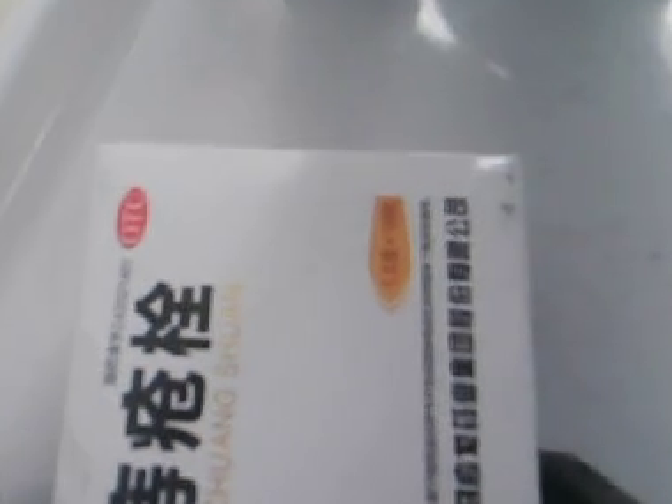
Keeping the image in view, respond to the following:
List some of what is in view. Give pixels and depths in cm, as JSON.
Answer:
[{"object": "box", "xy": [297, 478], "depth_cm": 9.5}]

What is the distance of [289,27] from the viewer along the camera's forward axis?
162 millimetres

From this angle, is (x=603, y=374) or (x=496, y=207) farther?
(x=603, y=374)

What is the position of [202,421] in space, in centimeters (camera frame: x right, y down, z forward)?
(-1.5, 1.9, 9.7)

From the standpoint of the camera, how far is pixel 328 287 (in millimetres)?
103

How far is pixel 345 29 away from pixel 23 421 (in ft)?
0.294

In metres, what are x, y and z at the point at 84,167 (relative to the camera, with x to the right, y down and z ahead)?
(-0.044, -0.015, 0.149)

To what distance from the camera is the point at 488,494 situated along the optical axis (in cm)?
9.6

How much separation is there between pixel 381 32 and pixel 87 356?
9.1cm

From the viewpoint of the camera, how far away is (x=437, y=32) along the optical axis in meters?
0.164

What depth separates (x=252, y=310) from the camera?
0.102 m

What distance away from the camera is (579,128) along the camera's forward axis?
15.7cm

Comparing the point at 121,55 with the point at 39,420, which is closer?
the point at 39,420

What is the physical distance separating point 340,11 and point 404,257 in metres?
0.075

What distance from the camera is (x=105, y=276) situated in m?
0.102

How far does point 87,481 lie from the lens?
9.4 centimetres

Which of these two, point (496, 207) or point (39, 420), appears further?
point (39, 420)

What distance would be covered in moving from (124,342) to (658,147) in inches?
4.00
